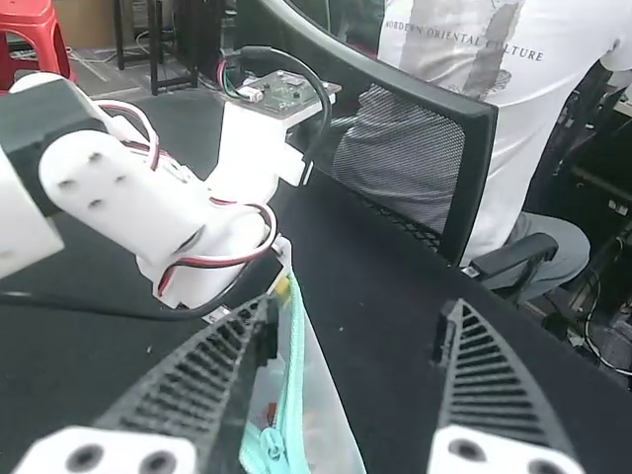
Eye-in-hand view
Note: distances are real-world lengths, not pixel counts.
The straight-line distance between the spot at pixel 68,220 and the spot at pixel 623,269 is 1282 mm.
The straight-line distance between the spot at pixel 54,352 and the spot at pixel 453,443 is 385 mm.
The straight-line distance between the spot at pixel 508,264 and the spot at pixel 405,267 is 246 mm.
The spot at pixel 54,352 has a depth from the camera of 373 mm.
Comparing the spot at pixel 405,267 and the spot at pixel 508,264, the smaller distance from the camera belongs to the spot at pixel 405,267.
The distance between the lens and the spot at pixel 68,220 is 485 mm.
